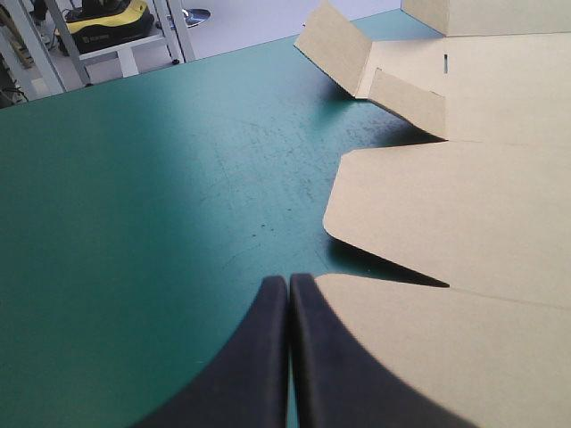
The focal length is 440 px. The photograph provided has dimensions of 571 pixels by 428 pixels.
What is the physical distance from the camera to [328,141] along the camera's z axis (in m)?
0.48

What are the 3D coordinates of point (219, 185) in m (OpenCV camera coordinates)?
(-0.063, -0.006, 0.444)

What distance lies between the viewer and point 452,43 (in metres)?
0.63

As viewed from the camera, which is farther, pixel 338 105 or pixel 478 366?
pixel 338 105

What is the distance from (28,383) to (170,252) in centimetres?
13.3

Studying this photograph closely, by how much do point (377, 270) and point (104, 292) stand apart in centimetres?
21.5

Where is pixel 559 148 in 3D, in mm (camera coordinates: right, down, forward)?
(260, -41, 417)

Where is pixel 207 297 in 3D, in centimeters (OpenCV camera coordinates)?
(-5.6, 8.0, 33.4)

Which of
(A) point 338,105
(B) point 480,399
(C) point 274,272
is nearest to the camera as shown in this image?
(B) point 480,399

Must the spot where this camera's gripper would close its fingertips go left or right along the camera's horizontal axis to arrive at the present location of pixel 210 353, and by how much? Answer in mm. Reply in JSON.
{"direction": "left", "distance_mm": 50}

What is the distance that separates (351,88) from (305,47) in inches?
3.18

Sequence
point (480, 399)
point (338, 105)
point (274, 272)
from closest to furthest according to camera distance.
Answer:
point (480, 399), point (274, 272), point (338, 105)

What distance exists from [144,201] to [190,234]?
0.08 meters

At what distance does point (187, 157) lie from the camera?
49.4cm

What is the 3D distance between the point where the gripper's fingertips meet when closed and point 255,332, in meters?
0.03

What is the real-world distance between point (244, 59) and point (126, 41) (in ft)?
6.80

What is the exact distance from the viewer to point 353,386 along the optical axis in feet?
0.22

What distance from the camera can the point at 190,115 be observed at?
571 millimetres

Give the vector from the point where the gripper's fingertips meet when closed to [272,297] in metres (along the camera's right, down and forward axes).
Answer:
(-0.004, -0.007, -0.019)

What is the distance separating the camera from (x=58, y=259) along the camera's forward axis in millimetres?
388

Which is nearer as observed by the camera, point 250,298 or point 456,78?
point 250,298

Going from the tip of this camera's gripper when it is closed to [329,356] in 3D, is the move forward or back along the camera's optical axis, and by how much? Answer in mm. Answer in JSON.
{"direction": "back", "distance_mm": 42}

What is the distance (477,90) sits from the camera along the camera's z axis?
1.712ft

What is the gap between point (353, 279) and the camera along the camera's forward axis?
1.074 feet

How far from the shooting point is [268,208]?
0.41m

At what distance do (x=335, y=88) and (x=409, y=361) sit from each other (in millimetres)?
387
